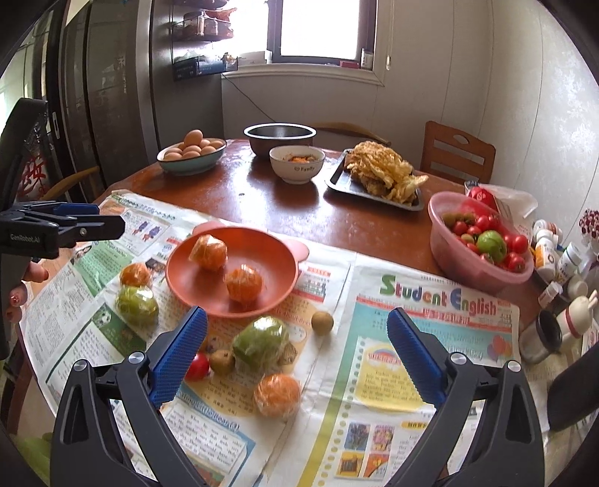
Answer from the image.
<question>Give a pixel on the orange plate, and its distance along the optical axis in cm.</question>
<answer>(187, 277), 25 cm</answer>
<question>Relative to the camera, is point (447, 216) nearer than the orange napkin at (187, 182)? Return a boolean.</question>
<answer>The camera can't see the orange napkin from here.</answer>
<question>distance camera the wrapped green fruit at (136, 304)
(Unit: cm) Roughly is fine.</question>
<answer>19 cm</answer>
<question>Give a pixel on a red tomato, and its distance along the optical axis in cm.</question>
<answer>(198, 366), 17 cm</answer>
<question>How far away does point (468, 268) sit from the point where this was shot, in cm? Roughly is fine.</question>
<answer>24 cm</answer>
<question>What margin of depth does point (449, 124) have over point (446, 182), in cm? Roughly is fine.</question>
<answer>37 cm</answer>
